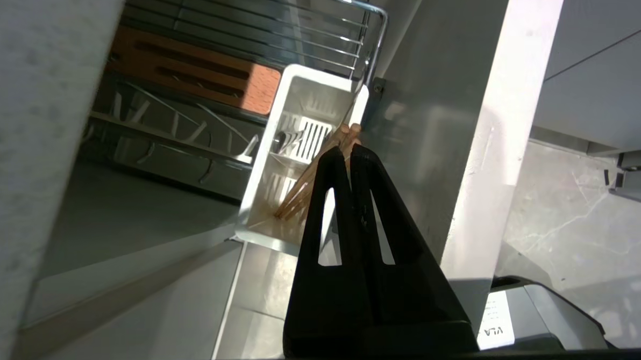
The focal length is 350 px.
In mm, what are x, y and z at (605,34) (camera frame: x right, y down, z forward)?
(324, -166, 394)

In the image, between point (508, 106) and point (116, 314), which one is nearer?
point (508, 106)

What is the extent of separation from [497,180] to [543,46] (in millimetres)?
44

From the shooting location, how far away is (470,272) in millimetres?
102

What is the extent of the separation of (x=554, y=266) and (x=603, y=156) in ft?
0.95

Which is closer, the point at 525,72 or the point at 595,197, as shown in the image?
the point at 525,72

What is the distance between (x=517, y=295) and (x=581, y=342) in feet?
0.55

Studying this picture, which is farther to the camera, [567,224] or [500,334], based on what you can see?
[567,224]

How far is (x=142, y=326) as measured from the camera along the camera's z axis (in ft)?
0.74

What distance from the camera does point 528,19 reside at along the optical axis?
0.349 ft

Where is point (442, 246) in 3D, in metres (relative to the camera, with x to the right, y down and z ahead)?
(0.036, 0.020, 0.103)

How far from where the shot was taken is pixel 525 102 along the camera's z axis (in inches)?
4.04

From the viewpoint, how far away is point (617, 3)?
13.64 inches

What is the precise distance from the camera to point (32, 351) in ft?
0.46

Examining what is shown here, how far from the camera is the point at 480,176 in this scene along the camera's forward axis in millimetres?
102

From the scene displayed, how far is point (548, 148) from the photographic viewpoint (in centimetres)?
80.7

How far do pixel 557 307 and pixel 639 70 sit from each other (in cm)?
41.8

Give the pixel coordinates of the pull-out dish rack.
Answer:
[318, 21]
